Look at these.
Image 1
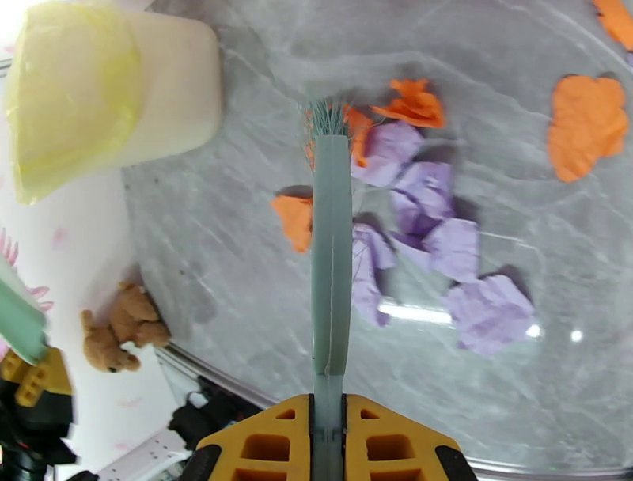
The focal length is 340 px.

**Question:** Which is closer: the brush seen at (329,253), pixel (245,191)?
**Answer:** The brush seen at (329,253)

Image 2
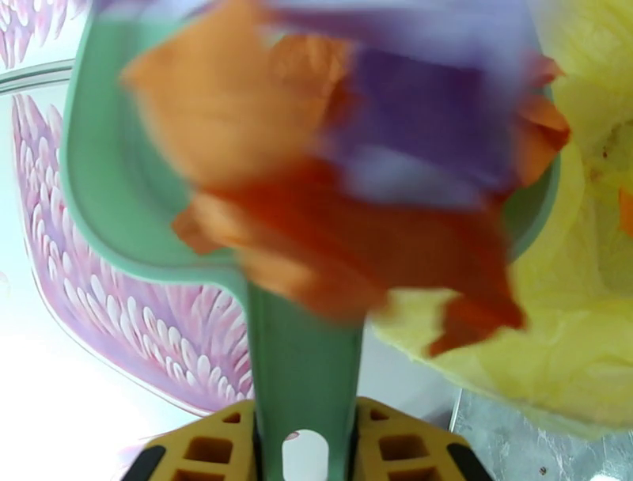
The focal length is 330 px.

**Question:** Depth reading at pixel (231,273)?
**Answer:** About 2.8 inches

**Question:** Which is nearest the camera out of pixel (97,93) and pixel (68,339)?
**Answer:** Pixel (97,93)

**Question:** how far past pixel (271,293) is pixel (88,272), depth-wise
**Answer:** About 12.9 inches

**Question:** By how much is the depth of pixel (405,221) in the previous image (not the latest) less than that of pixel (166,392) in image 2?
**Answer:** 4.8 inches

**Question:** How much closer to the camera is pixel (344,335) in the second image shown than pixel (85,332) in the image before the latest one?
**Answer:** 19.3 inches

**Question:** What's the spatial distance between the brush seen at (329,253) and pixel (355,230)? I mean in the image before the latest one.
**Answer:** About 9.9 inches

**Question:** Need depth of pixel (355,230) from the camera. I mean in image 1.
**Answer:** About 12.8 inches

